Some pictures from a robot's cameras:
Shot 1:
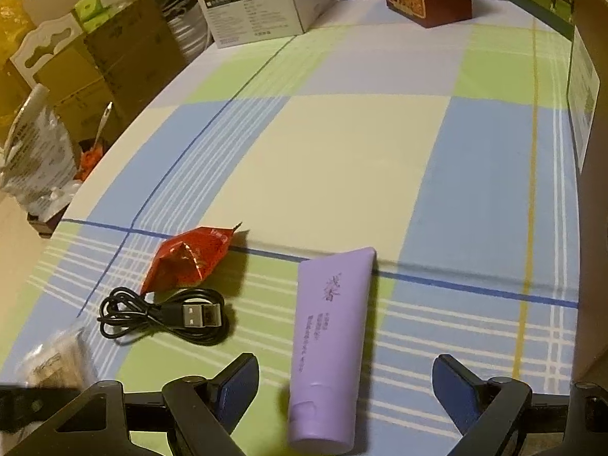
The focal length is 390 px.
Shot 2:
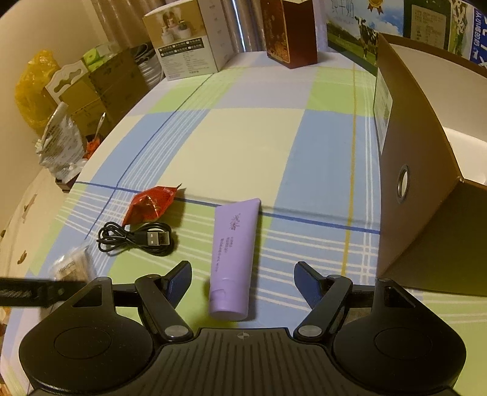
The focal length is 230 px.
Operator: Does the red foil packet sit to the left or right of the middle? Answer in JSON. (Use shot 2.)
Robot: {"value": "left"}
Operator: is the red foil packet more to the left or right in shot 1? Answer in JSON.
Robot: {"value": "left"}
